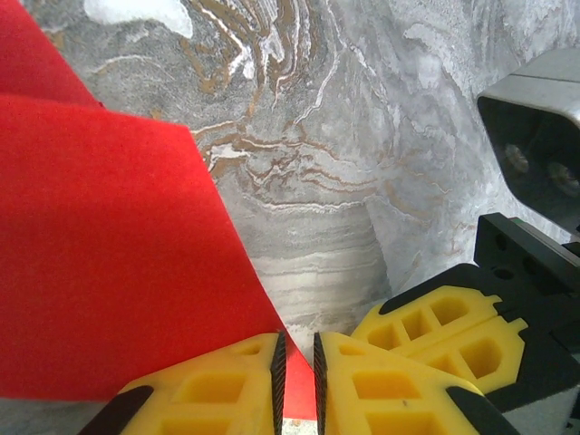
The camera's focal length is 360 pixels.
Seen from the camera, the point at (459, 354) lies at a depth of 10.3 cm.
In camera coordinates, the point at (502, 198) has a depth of 27.3 cm.
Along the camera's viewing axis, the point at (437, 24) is 16.3 cm out.
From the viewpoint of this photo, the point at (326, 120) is 11.4 cm away.
